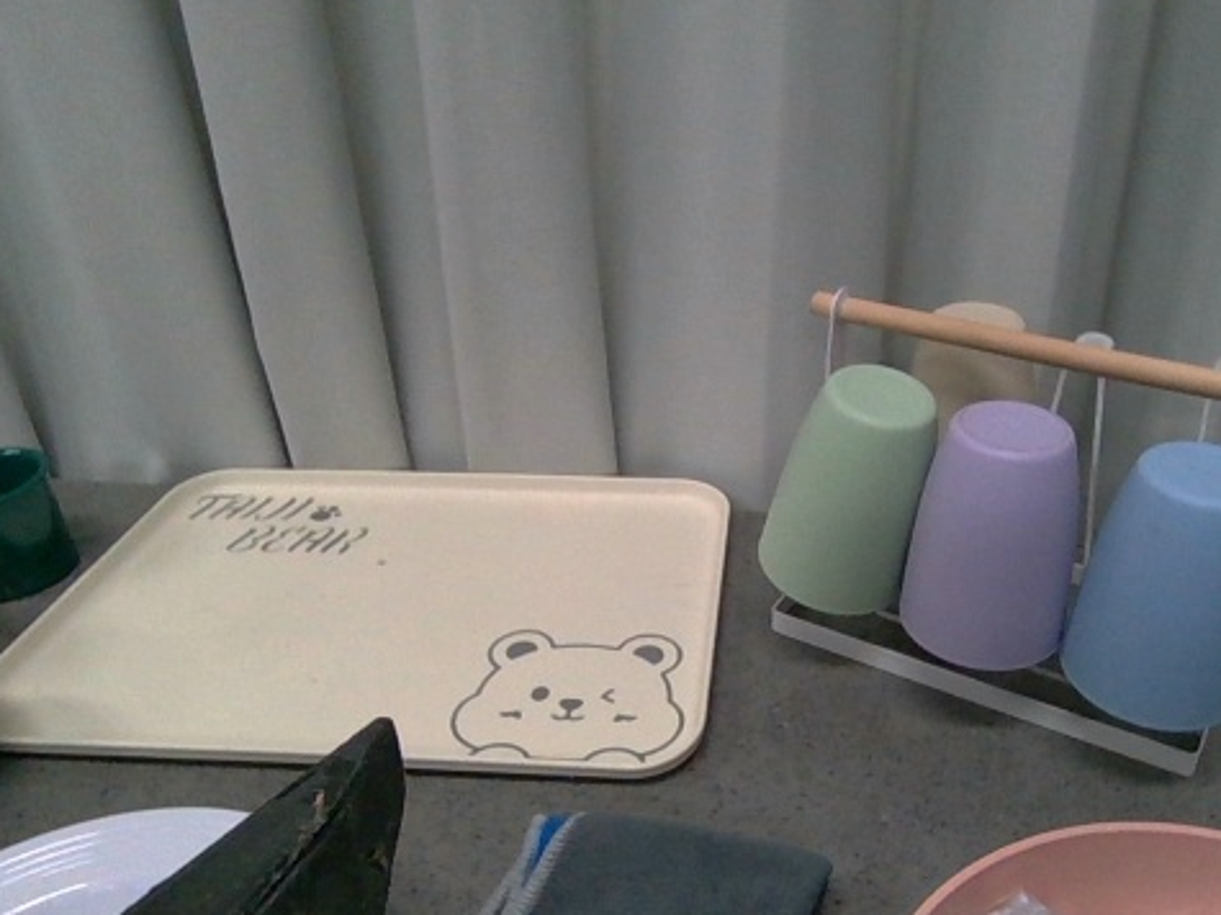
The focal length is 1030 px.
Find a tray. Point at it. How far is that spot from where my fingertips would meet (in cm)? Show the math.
Where the fingertips would meet: at (798, 746), depth: about 10.0 cm
Tray: at (520, 618), depth: about 59.1 cm
Forward = object depth - fingertip depth = 59.1 - 10.0 = 49.1 cm
Right of the fingertips: about -12.2 cm
Down from the fingertips: about 3.6 cm
Straight-line distance = sqrt(forward^2 + right^2 + down^2) = sqrt(49.1^2 + (-12.2)^2 + 3.6^2) = 50.7 cm
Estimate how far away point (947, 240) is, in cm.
62.2
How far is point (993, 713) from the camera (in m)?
0.52
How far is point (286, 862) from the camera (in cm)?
7.7
